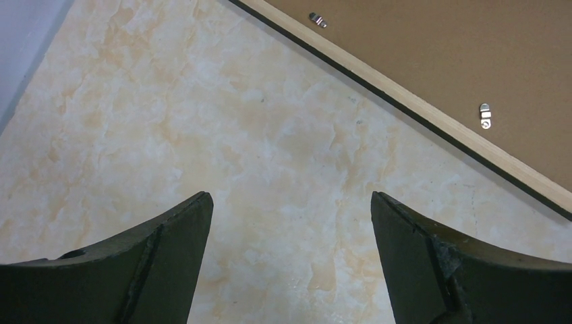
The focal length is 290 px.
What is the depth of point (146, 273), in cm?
8.2
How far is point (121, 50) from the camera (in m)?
0.367
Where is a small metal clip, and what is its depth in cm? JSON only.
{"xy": [485, 109], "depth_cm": 27.1}
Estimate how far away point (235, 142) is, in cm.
33.0
